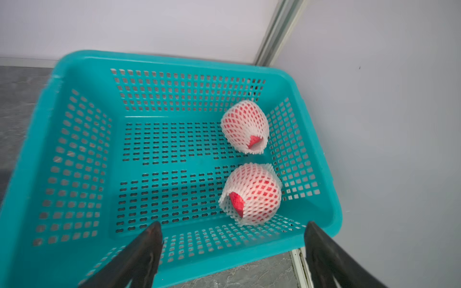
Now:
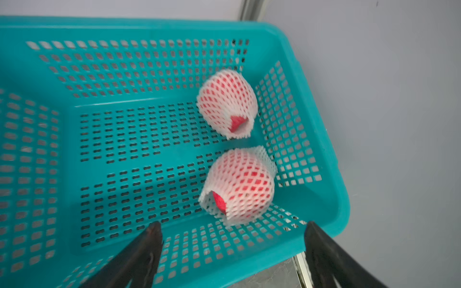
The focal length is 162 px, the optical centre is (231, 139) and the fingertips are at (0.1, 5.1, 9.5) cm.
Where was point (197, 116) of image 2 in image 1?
[217, 134]
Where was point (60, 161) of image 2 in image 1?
[109, 159]
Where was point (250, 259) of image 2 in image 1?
[253, 248]
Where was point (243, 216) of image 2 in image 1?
[255, 217]
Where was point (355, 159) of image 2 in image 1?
[348, 180]
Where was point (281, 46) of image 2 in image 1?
[290, 87]
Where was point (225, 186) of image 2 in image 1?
[243, 189]
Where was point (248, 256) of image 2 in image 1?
[252, 246]
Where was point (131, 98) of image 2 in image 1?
[167, 114]
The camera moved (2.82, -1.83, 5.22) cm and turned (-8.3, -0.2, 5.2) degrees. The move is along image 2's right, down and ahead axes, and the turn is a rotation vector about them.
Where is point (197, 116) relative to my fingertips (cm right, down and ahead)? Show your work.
Same point in image 1: (217, 134)
Lens distortion: small
Corrected for the turn = (217, 134) rotated by (8.3, 0.2, -5.2) degrees = (216, 112)
Disparity in x = 216 - 197 = 19 px
Pixels from centre = 216 - 231 = -15 px
Depth = (focal length · move right - pixels from centre · move ahead) / disparity = (162 · 2.82 - (-15) · 5.22) / 19 = (456.84 - (-78.3)) / 19 = 535.14 / 19 = 28.2 cm
Right of the camera = (x - centre x) · depth / focal length = (197 - 231) · 28.2 / 162 = -5.9 cm
Down from the camera = (y - centre y) · depth / focal length = (116 - 139) · 28.2 / 162 = -4.0 cm
Offset = (right, down, depth) - fingertips = (-5.9, -4.0, 28.2) - (0.1, 5.1, 9.5) = (-6.0, -9.1, 18.7) cm
Between the fingers? no
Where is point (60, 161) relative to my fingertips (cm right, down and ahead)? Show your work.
Same point in image 1: (109, 159)
Lens distortion: small
Corrected for the turn = (109, 159) rotated by (8.3, 0.2, -5.2) degrees = (113, 146)
Disparity in x = 113 - 60 = 53 px
Pixels from centre = 113 - 231 = -118 px
Depth = (focal length · move right - pixels from centre · move ahead) / disparity = (162 · 2.82 - (-118) · 5.22) / 53 = (456.84 - (-615.96)) / 53 = 1072.8 / 53 = 20.2 cm
Right of the camera ≈ -21.4 cm
Down from the camera ≈ 2.6 cm
Offset = (right, down, depth) - fingertips = (-21.4, 2.6, 20.2) - (0.1, 5.1, 9.5) = (-21.5, -2.5, 10.7) cm
Between the fingers? no
